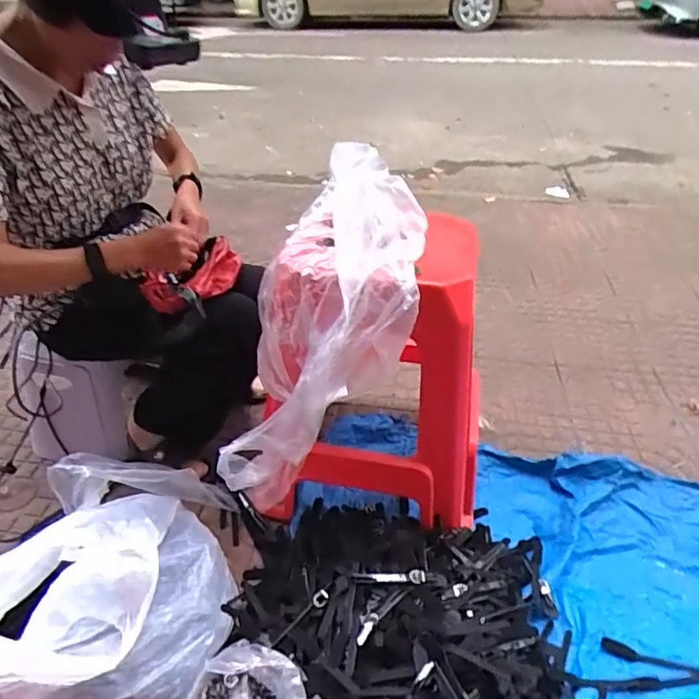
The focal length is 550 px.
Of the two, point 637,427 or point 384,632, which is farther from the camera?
point 637,427

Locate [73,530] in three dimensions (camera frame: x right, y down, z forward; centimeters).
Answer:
(-41.0, 26.9, 81.3)

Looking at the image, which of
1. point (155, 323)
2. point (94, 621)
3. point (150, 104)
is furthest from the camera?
point (150, 104)

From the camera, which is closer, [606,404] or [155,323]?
[155,323]

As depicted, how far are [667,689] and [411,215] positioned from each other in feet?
2.65

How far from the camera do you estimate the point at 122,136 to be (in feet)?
3.17

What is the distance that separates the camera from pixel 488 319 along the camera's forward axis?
69.63 inches

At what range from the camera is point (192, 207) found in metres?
1.08

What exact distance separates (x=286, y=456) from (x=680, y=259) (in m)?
1.84

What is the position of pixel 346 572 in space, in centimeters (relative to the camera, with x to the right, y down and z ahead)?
(-0.5, 33.6, 82.5)

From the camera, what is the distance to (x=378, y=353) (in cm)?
80.6

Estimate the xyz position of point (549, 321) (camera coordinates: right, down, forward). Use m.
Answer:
(0.632, -0.089, 1.730)

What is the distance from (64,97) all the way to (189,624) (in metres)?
0.81

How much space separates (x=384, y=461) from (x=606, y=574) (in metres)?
0.44

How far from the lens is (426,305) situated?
0.81m

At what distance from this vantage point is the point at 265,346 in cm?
87.5

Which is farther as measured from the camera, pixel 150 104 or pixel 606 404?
pixel 606 404

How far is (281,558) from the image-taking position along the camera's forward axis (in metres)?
0.94

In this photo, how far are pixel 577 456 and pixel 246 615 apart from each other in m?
0.70

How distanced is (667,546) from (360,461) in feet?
1.95

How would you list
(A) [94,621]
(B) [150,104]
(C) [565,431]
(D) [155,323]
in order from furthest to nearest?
1. (C) [565,431]
2. (B) [150,104]
3. (D) [155,323]
4. (A) [94,621]

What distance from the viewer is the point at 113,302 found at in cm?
90.0

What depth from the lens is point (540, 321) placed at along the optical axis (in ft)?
5.70
